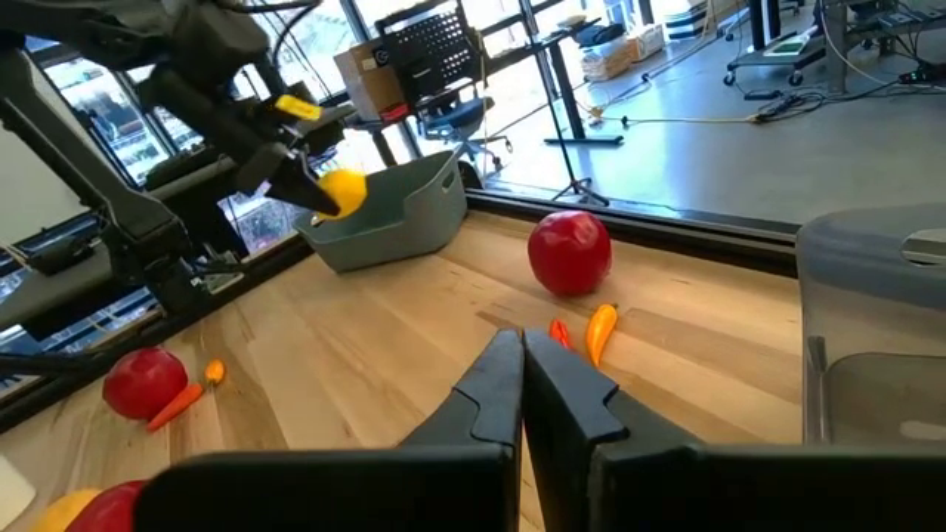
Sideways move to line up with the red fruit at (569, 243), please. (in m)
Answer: right: 0.055 m
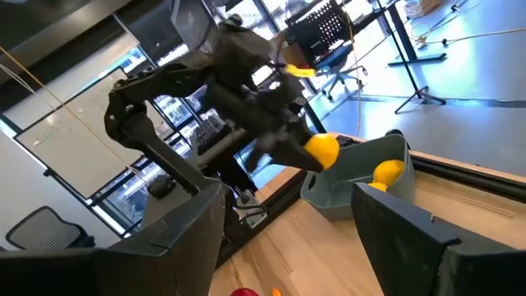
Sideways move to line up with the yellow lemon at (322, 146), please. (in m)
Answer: right: 0.069 m
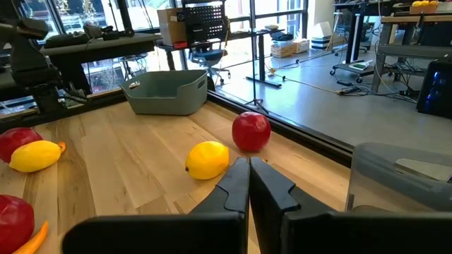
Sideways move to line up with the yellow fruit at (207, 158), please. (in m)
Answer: left: 0.042 m
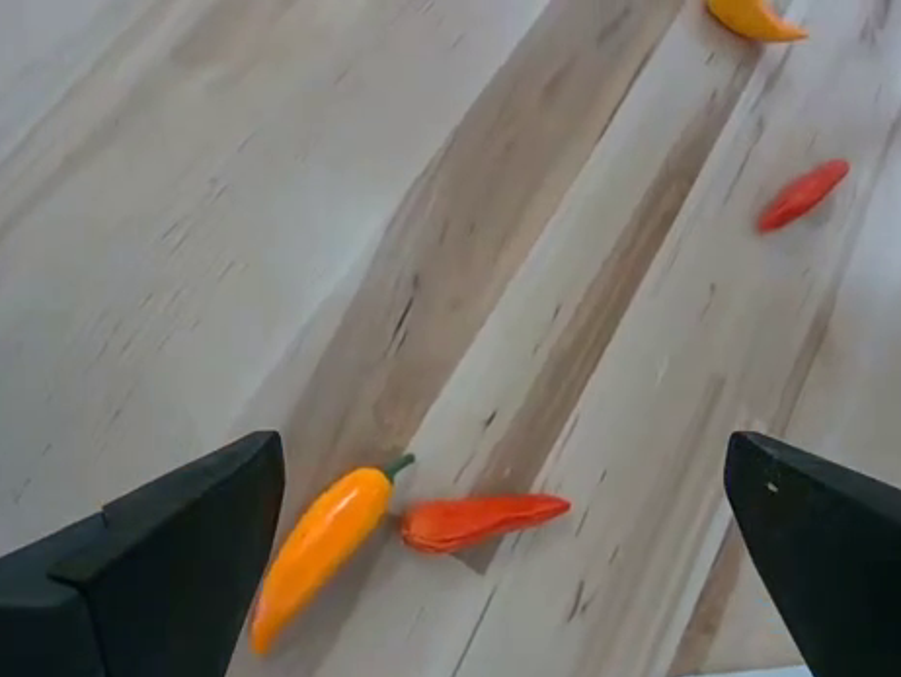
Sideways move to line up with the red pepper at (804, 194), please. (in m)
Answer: right: 0.137 m
